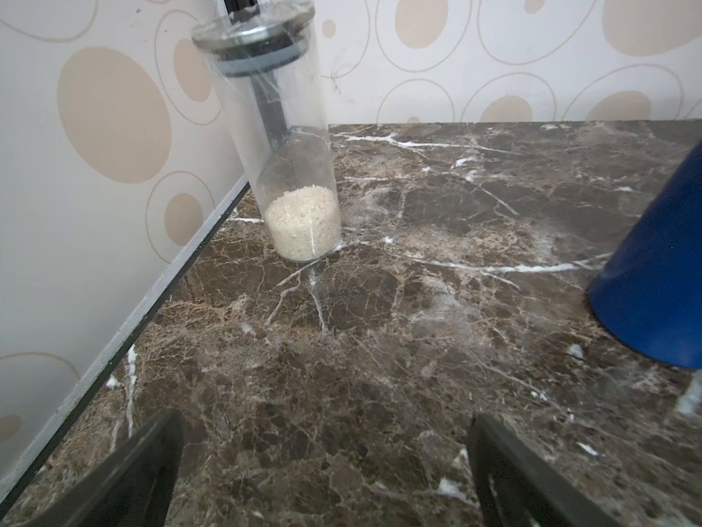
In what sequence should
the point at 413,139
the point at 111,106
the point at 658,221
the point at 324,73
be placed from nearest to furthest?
the point at 658,221 → the point at 111,106 → the point at 413,139 → the point at 324,73

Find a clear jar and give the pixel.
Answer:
(297, 182)

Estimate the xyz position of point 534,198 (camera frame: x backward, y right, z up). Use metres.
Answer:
(-0.271, 0.156, 0.052)

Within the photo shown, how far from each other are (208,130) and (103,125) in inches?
5.18

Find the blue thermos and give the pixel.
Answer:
(679, 256)

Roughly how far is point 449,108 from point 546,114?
11.1 cm

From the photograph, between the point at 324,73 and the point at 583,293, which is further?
the point at 324,73

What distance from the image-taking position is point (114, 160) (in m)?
0.246

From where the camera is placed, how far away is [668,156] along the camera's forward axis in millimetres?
288

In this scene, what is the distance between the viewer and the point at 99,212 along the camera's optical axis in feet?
0.784

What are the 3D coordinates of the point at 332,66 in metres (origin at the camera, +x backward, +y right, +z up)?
(-0.400, -0.027, 0.251)

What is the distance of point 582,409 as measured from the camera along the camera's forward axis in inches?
6.49

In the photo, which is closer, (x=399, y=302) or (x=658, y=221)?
(x=658, y=221)

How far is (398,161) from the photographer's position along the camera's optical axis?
332 millimetres

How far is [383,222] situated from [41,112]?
0.274 m

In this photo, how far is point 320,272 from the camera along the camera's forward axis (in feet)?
0.786

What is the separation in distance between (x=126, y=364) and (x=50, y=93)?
0.196 m

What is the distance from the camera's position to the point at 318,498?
0.478ft

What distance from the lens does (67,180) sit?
0.701ft
